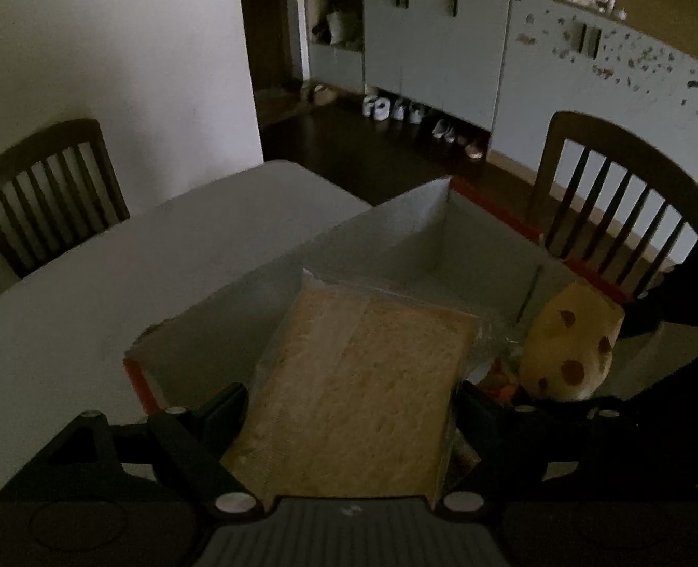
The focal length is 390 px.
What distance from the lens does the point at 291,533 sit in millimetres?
53

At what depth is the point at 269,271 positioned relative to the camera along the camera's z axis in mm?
234

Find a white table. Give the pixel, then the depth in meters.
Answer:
(94, 282), 0.382 meters

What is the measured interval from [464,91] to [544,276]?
190.7cm

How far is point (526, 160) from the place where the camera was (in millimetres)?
1756

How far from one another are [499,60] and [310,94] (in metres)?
1.43

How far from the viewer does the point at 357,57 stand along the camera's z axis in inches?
88.93

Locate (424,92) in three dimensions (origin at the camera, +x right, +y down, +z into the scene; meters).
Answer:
(0.433, -1.101, 2.033)

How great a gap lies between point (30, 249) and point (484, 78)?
2021mm

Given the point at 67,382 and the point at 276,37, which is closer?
the point at 67,382

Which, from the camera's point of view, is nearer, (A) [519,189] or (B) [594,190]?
(B) [594,190]

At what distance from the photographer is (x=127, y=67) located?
82.3cm

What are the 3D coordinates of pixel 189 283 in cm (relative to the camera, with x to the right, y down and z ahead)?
(-16.3, -0.1, 37.7)

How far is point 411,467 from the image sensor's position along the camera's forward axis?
120 mm

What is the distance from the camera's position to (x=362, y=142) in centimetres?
215.2

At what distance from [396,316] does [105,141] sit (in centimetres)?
111.9

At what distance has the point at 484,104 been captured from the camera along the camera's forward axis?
69.75 inches

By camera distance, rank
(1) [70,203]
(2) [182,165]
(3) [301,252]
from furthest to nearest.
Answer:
(2) [182,165]
(1) [70,203]
(3) [301,252]
